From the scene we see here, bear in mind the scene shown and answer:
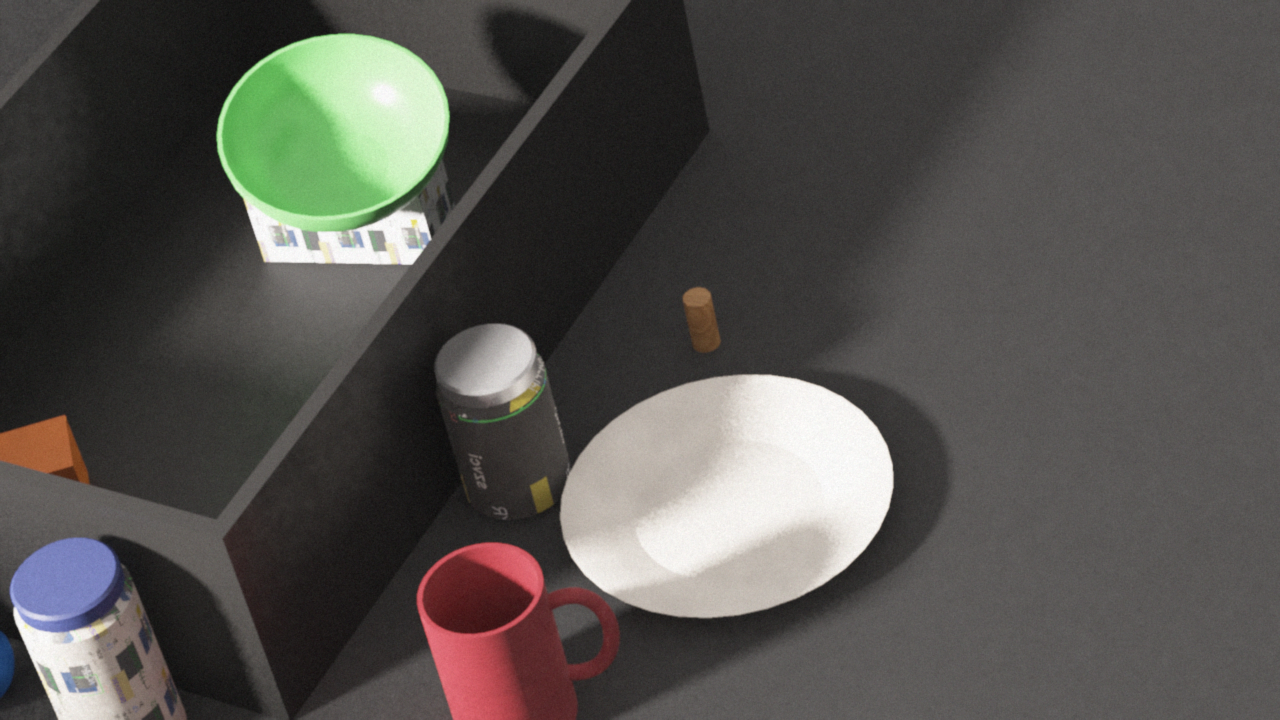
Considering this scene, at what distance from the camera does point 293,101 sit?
2.387 m

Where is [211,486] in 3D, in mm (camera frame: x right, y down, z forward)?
(-292, 86, 2282)

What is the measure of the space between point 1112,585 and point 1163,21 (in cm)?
56.2

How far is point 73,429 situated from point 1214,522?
797 millimetres

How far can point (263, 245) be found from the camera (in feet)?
7.984

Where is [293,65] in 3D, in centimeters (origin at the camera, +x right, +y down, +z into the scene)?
(-24.6, -20.9, 237.9)

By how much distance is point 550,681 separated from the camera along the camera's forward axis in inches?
80.08

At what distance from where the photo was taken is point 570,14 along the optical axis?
2.438 m

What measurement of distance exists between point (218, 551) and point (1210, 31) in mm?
880

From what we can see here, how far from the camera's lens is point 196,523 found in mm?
2014

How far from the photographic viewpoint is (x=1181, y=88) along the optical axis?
2.416 meters

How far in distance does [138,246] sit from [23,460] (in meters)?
0.281

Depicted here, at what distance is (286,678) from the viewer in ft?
6.888

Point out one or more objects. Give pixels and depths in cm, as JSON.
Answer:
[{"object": "cylinder", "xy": [701, 319], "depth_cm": 227.8}, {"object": "mug", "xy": [511, 654], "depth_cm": 199.8}]

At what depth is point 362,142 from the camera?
7.811ft

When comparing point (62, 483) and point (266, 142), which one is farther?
point (266, 142)

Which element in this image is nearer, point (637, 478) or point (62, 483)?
point (62, 483)

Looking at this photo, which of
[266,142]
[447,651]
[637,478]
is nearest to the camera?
[447,651]
